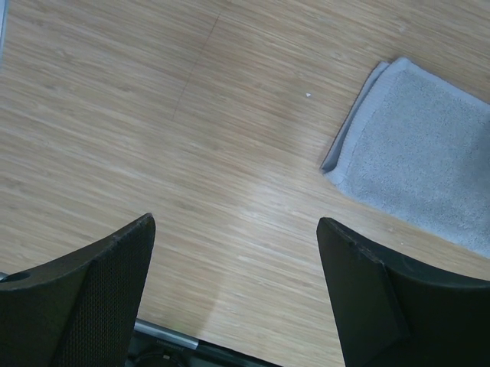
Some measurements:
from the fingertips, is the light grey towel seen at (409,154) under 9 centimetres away no
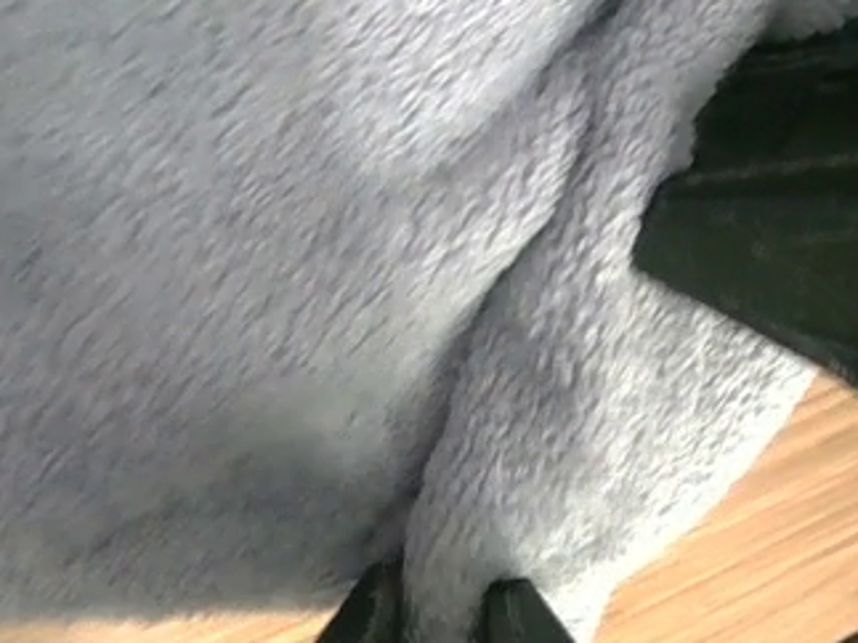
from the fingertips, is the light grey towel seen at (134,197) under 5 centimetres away no
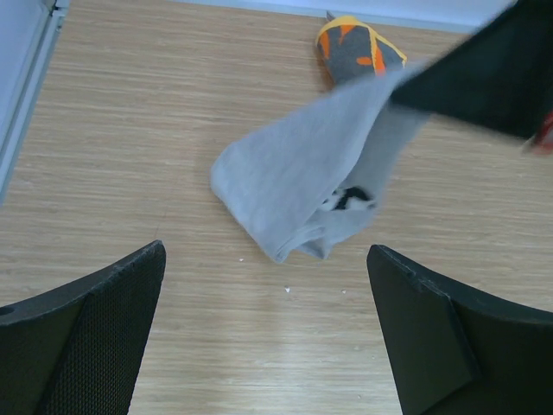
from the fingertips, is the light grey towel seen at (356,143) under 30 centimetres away yes
